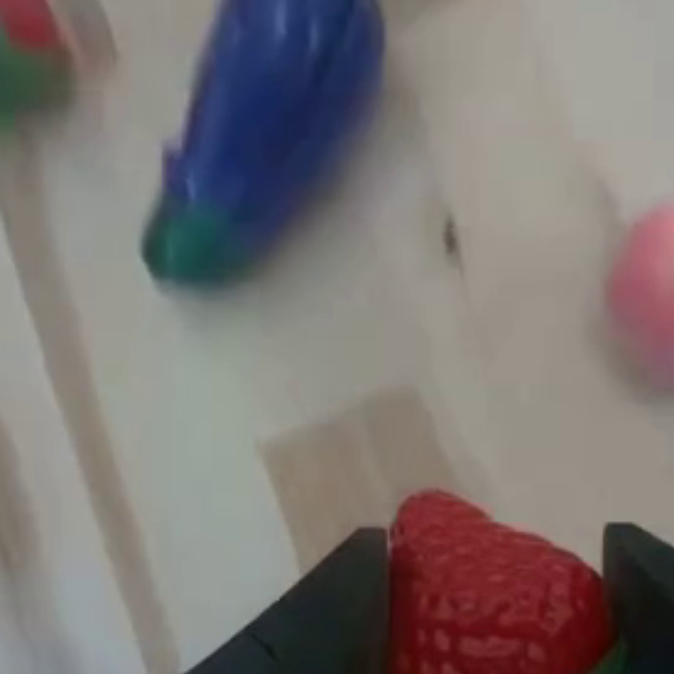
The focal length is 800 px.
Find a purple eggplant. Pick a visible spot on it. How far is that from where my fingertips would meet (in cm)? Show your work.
Where the fingertips would meet: pixel (498, 554), depth ≈ 10.9 cm
Purple eggplant: pixel (295, 57), depth ≈ 15.2 cm
Ahead = object depth - fingertip depth = 15.2 - 10.9 = 4.3 cm
Right of the fingertips ≈ -3.4 cm
Down from the fingertips ≈ -8.7 cm
Distance = sqrt(ahead^2 + right^2 + down^2) = sqrt(4.3^2 + (-3.4)^2 + (-8.7)^2) = 10.3 cm
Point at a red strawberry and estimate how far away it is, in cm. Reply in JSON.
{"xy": [501, 621], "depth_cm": 9.4}
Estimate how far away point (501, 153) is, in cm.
16.9
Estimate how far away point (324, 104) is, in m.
0.156
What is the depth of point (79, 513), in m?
0.187
